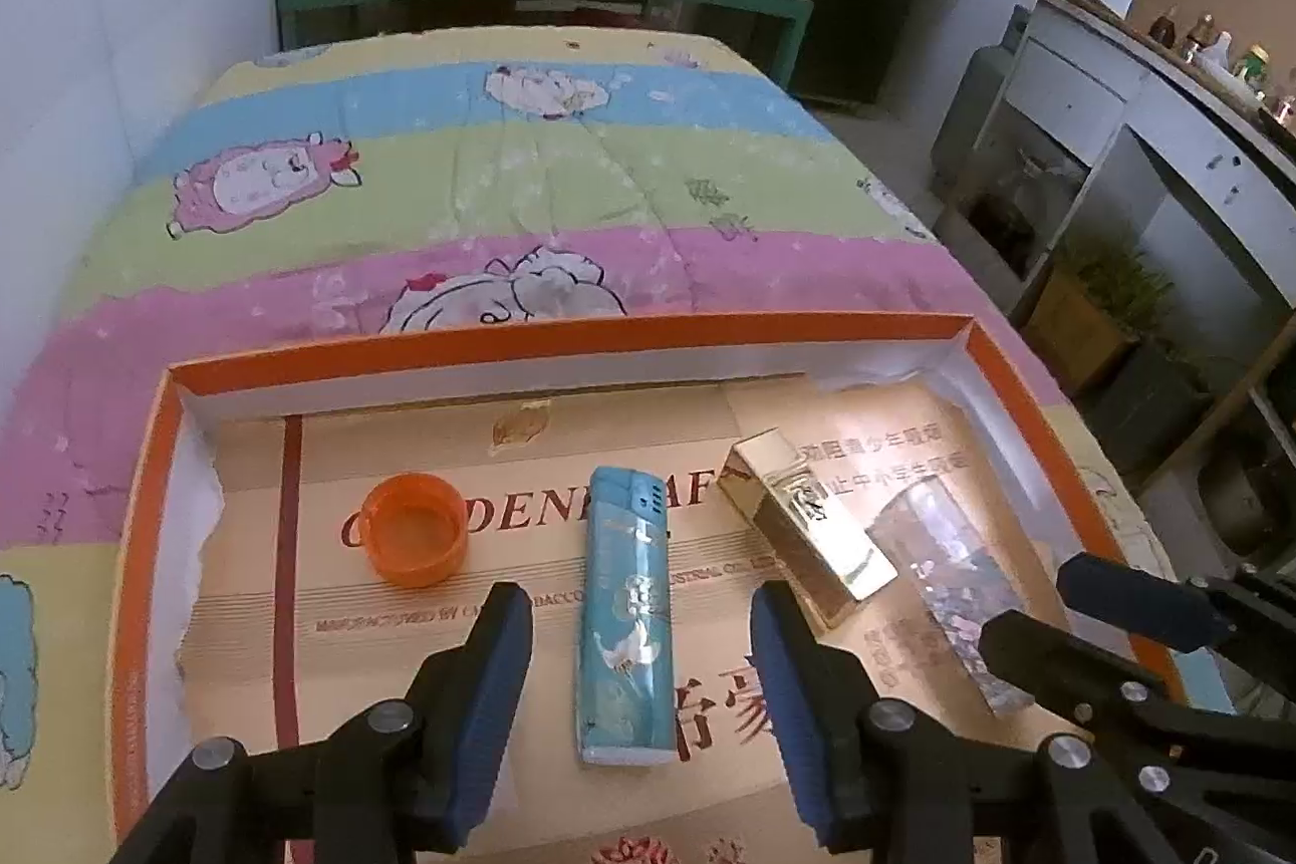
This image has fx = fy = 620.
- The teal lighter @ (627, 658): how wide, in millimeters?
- 22 mm
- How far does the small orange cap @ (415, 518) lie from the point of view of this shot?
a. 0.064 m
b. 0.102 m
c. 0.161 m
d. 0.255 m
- c
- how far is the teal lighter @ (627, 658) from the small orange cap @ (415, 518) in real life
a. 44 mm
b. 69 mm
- b
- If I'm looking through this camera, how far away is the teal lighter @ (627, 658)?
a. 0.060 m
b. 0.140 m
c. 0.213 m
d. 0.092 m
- b
